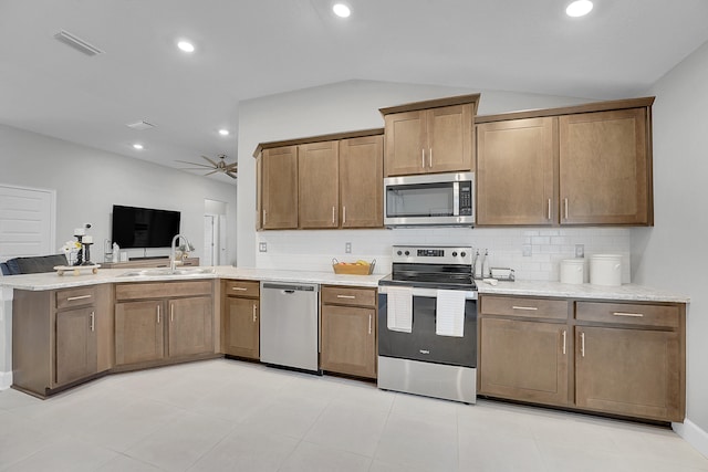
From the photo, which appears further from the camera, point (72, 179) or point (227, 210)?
point (227, 210)

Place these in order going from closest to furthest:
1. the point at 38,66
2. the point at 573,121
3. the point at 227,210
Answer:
the point at 573,121, the point at 38,66, the point at 227,210

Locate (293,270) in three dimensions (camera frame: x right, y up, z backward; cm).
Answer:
(-70, -40, -359)

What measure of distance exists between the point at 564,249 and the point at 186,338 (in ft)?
12.1

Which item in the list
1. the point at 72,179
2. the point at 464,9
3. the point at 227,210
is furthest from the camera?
the point at 227,210

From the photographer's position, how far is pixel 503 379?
7.63 feet

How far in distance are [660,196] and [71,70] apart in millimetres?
5438

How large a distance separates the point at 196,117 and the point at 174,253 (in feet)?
7.28

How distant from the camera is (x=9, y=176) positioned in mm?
4633

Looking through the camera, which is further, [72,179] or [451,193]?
[72,179]

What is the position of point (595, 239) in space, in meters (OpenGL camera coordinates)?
(2.10, -0.03, -2.68)

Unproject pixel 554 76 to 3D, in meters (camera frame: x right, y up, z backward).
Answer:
(1.63, 1.30, -2.51)

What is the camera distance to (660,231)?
2.24 m

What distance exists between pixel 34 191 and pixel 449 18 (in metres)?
6.46

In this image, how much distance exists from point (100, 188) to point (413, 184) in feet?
20.3

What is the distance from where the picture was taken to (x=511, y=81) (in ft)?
8.95

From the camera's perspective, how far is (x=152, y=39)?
2.70 metres

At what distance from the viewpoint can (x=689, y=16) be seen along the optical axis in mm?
1688

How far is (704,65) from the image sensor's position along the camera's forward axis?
1.85 m

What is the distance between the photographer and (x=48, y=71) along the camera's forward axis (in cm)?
321

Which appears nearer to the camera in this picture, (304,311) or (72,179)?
(304,311)

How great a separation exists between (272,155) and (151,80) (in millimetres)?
1578

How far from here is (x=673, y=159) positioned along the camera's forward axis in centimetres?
211
